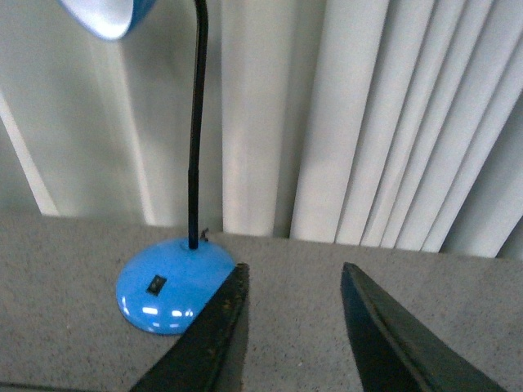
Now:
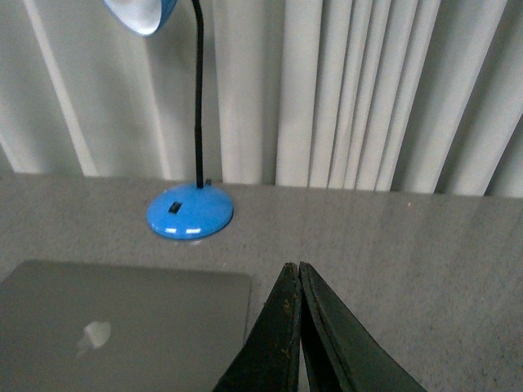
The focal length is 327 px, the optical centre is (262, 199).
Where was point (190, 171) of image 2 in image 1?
[181, 217]
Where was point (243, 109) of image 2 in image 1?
[257, 142]
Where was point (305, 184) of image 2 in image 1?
[331, 240]
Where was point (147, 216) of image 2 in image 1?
[117, 290]
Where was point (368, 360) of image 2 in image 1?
on the gripper
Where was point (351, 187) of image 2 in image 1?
[391, 245]
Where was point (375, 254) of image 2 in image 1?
hidden
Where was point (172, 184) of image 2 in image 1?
[155, 235]
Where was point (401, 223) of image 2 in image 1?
[469, 307]
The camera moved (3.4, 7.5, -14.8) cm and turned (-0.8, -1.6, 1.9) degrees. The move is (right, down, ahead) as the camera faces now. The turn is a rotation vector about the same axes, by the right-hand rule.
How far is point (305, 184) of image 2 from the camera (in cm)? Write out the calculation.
In image 1: (331, 240)
Lens distortion: small
Without the rotation = (331, 240) rotated by (0.8, 1.6, -1.9) degrees = (342, 233)
Shift in y = 233 - 184 = 49 px
Pixels from centre = 233 - 199 = 34 px
Depth = (focal length * move down - pixels from centre * move ahead) / shift = (327 * 7.5 - 34 * (-14.8)) / 49 = (2452.5 - (-503.2)) / 49 = 2955.7 / 49 = 60.3 cm
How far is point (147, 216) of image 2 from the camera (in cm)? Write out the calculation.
In image 1: (117, 290)
Lens distortion: small
Without the rotation = (117, 290) rotated by (0.8, 1.6, -1.9) degrees = (131, 289)
Shift in y = 289 - 216 = 73 px
Pixels from centre = 289 - 199 = 90 px
Depth = (focal length * move down - pixels from centre * move ahead) / shift = (327 * 7.5 - 90 * (-14.8)) / 73 = (2452.5 - (-1332)) / 73 = 3784.5 / 73 = 51.8 cm
